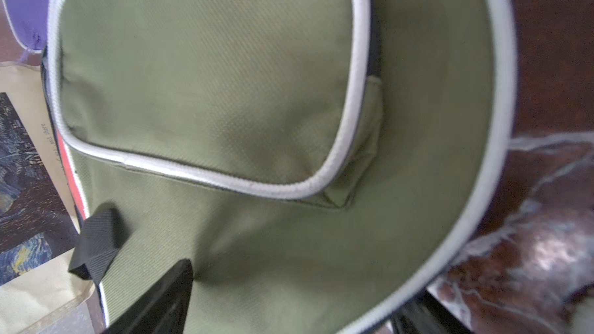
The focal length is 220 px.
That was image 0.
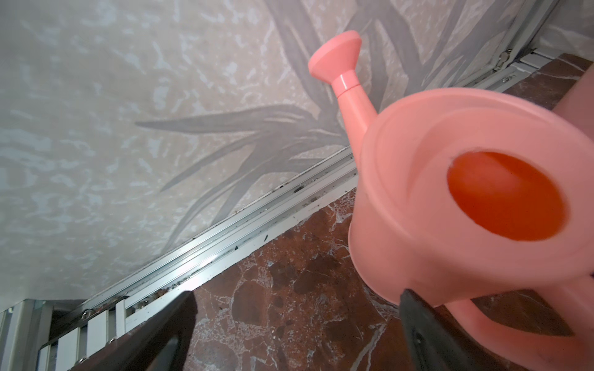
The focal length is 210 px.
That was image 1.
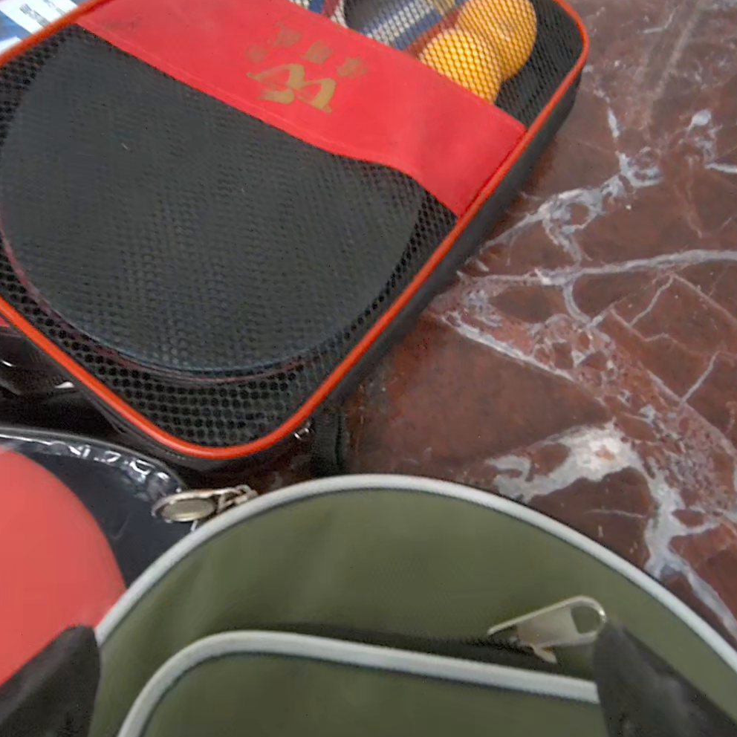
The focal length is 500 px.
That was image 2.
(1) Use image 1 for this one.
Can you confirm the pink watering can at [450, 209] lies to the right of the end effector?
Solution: yes
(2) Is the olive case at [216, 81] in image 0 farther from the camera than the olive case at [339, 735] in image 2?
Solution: no
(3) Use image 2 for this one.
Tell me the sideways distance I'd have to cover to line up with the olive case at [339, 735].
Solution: 0.1 centimeters left
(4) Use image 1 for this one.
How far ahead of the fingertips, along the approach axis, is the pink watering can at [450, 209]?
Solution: 0.7 centimeters
